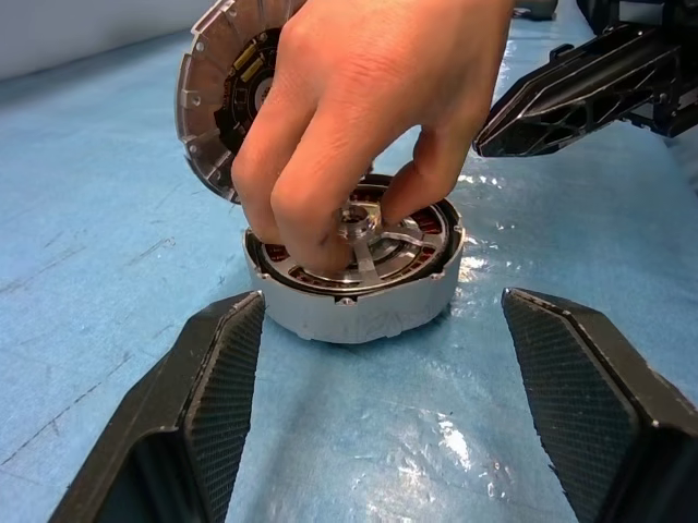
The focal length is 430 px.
Q1. What's the distance from my viewpoint to the lid at pixel (x=224, y=87)? In centimeters, please.
A1. 15.0 centimeters

Q2. please estimate depth for pixel (x=161, y=194)
In centimeters, please.
A2. 27.3 centimeters

Q3. How far does the spoked rotor at pixel (x=366, y=234) lie from the point of view of this shot? In centimeters, please.
A3. 16.9 centimeters

Q4. What's the camera's distance to the motor housing at pixel (x=360, y=299)? In centimeters, please.
A4. 14.5 centimeters

Q5. Tell me if pixel (x=599, y=459) is beyond 4 centimeters from the camera.
A5. Yes

Q6. does the camera sit more than 10 centimeters from pixel (x=44, y=268)
A6. Yes

Q7. Pick the farther one: pixel (x=395, y=265) or pixel (x=197, y=233).
A7. Pixel (x=197, y=233)

Q8. Let me know the depth of pixel (x=100, y=292). In centimeters, please.
A8. 20.0 centimeters

